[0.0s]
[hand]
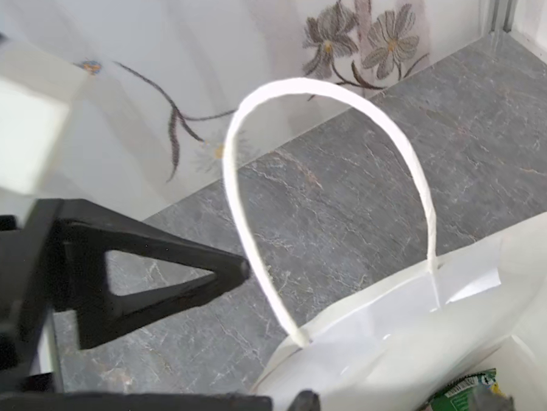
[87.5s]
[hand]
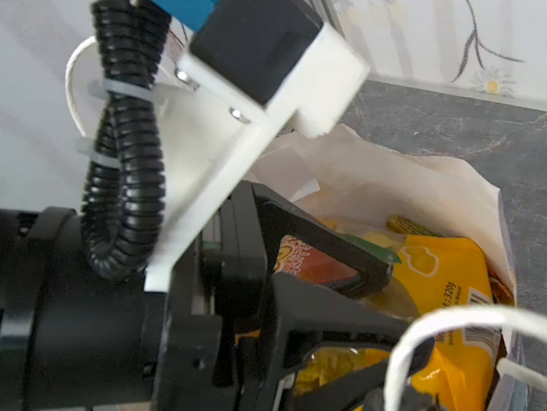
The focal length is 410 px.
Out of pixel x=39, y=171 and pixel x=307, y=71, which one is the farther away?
Pixel x=39, y=171 lies farther out.

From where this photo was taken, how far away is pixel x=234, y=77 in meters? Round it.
It's about 0.12 m away.

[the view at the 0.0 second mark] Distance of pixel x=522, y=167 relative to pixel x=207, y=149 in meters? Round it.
0.42 m

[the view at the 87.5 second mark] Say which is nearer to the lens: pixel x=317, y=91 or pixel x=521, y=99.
I'd say pixel x=317, y=91.

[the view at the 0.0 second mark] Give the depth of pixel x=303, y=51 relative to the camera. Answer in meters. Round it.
Estimated at 0.54 m.

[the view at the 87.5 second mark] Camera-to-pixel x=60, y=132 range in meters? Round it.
The camera is 0.60 m from pixel x=60, y=132.

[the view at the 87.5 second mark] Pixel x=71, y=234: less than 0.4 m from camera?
Yes.

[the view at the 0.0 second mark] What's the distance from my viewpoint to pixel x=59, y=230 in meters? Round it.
The depth is 0.20 m.

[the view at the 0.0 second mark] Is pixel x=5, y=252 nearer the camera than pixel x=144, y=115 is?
Yes.

